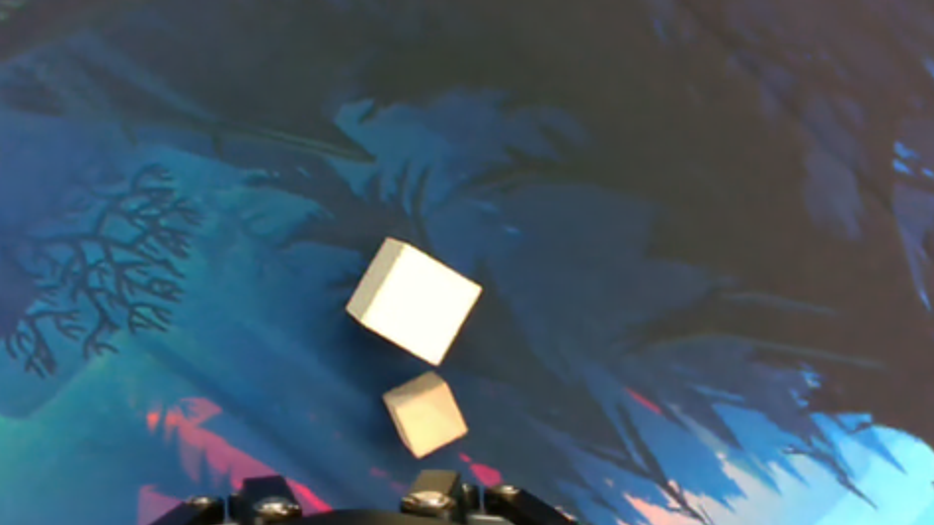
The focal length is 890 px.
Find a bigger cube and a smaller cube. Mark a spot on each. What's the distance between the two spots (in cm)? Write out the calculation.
Bigger cube: at (413, 300), depth ≈ 29.1 cm
Smaller cube: at (425, 415), depth ≈ 30.6 cm
Offset across the image ≈ 4.0 cm
Depth offset = 30.6 − 29.1 = 1.5 cm
Distance = √(offset across the image² + depth offset²) = √(4.0² + 1.5²) = 4.3 cm
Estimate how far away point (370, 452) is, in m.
0.323
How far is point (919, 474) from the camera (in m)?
0.367
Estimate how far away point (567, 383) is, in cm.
33.5
